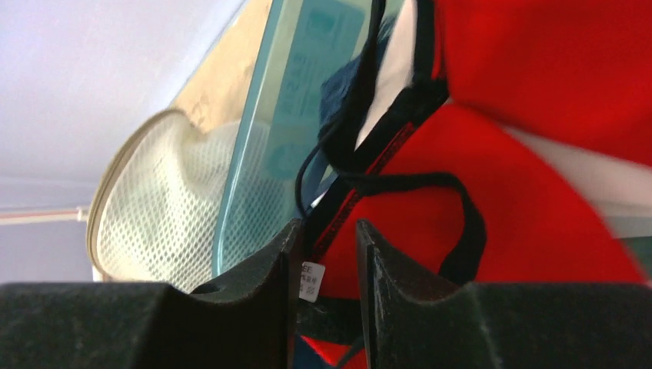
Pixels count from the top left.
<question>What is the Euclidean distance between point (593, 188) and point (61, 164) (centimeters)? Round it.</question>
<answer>79</answer>
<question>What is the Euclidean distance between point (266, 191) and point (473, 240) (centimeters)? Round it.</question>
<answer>14</answer>
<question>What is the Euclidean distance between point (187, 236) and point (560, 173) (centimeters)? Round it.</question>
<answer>23</answer>
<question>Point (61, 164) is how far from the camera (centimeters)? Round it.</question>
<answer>63</answer>
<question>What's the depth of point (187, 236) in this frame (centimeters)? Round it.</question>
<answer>24</answer>
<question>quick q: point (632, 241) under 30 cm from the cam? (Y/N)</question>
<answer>Y.</answer>
